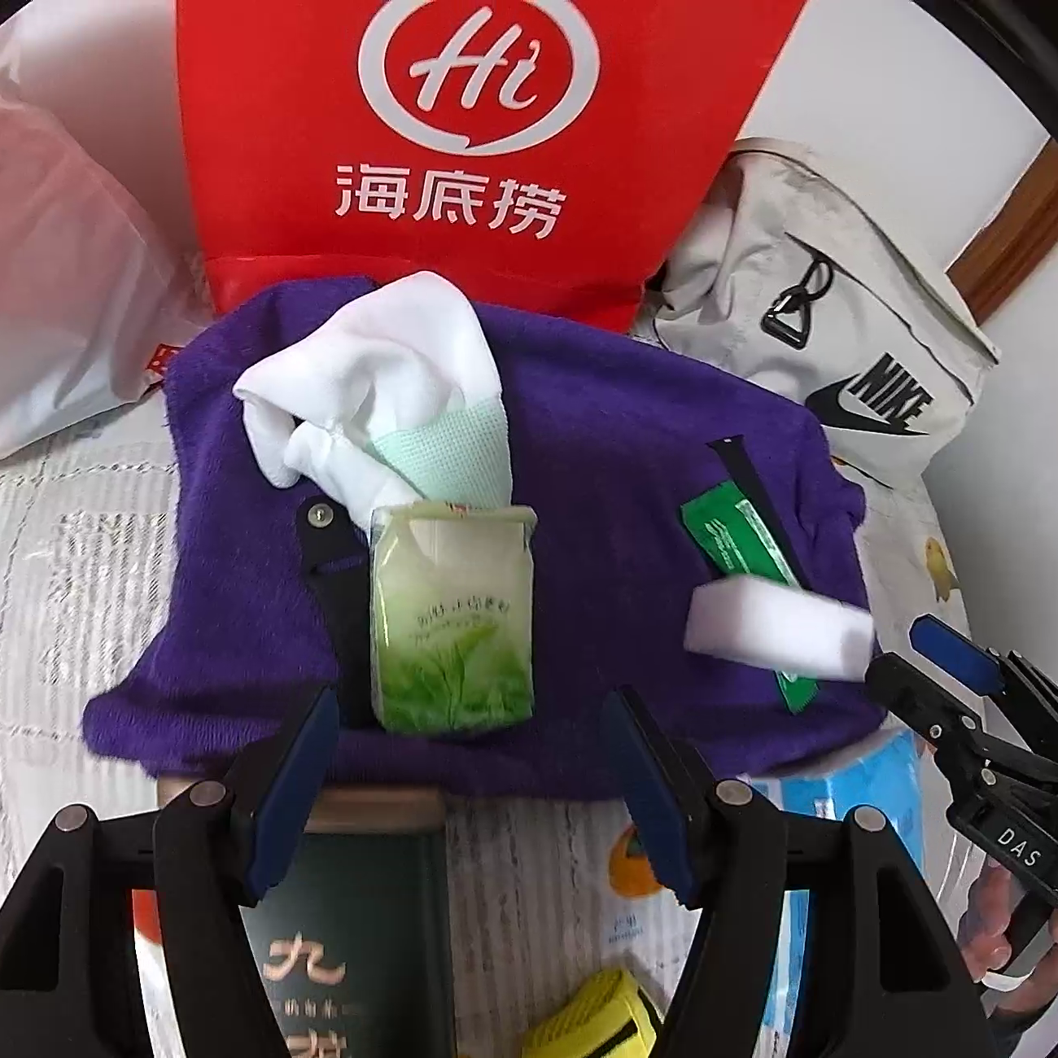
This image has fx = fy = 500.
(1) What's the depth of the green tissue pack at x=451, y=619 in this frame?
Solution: About 0.157 m.
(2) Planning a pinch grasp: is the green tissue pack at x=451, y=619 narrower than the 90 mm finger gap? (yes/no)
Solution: Yes.
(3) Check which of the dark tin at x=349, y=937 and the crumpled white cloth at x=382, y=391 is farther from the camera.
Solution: It's the crumpled white cloth.
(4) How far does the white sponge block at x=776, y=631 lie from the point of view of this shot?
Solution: Approximately 0.169 m.
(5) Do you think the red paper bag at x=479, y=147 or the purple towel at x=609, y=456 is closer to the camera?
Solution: That's the red paper bag.
